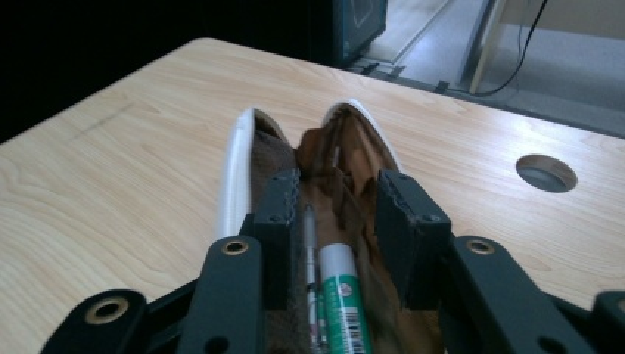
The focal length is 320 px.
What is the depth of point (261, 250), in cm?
7.0
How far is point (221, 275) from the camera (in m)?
0.061
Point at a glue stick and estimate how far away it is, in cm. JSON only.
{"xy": [348, 332], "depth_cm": 18.0}
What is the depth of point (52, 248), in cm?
27.7
